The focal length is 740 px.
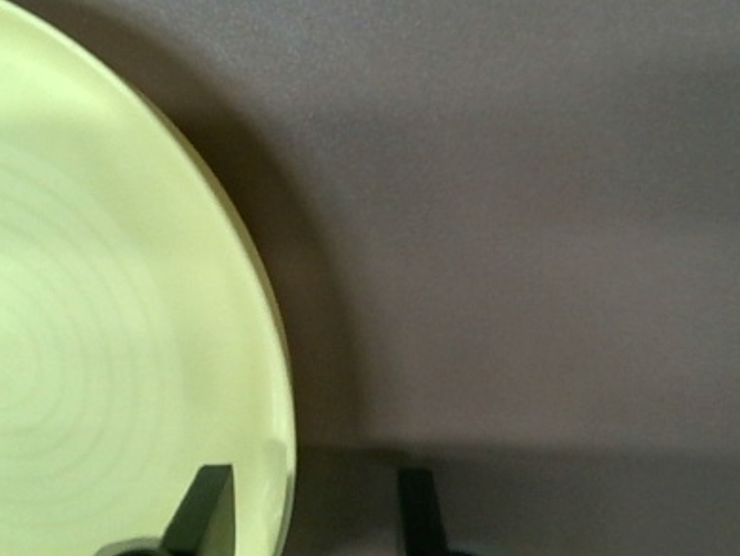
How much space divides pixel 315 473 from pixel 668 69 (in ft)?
0.372

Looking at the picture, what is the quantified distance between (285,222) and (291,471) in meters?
0.051

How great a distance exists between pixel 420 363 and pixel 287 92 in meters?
0.062

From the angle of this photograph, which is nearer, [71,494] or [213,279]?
[213,279]

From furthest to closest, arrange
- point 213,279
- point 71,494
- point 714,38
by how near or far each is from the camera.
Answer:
point 71,494
point 213,279
point 714,38

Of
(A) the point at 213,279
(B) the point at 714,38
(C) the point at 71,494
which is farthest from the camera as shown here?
(C) the point at 71,494

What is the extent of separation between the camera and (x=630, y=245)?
0.450ft

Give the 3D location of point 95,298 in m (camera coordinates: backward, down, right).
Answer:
(-0.169, 0.005, -0.063)

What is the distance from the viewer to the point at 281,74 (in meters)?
0.145

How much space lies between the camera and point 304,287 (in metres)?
0.158

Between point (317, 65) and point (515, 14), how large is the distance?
3.9cm

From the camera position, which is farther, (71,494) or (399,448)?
(71,494)

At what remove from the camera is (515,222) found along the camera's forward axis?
14.2cm

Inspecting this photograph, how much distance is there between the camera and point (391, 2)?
0.445 feet

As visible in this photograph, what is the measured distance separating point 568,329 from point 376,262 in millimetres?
40

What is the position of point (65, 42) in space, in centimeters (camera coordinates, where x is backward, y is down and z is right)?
(-13.8, -4.5, -5.8)

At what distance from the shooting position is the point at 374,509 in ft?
0.557

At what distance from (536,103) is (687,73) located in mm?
26

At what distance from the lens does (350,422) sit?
16.5 centimetres

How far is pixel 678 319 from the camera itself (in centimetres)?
13.9

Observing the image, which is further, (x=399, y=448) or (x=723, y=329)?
(x=399, y=448)

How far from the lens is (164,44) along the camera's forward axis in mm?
150

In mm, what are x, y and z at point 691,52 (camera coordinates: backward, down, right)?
(-125, -39, 56)
